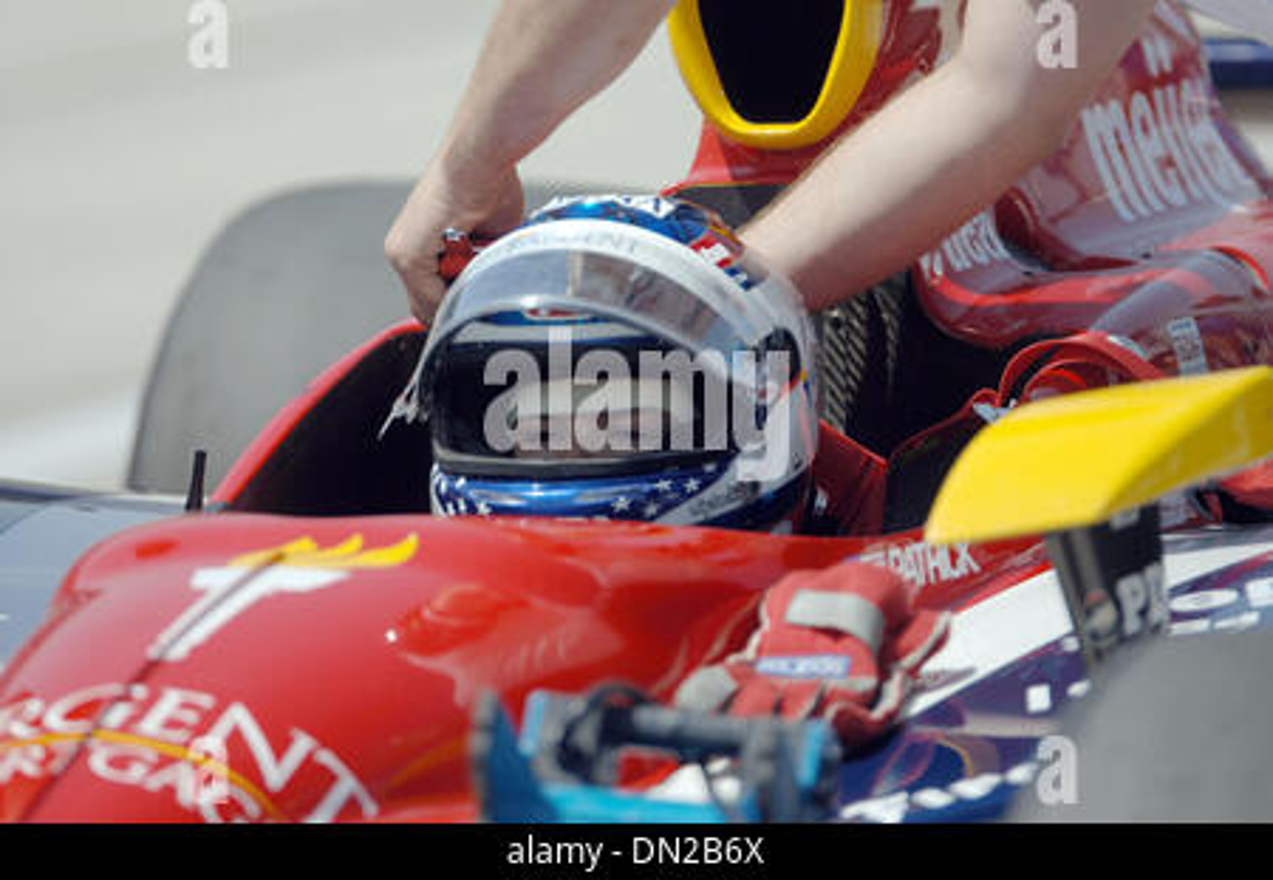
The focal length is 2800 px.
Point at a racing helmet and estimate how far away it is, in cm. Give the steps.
Pixel: (620, 374)
Endpoints: (420, 360), (816, 391)
Size in the image = √((816 − 420)² + (391 − 360)²) = 397 px
Physical size ≈ 29.0 cm
Distance from the camera = focal length × physical size / size in the image = 2800 × 29.0 / 397 = 204.5 cm
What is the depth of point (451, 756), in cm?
175.9
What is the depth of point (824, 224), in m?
2.15
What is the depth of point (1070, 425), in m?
1.65
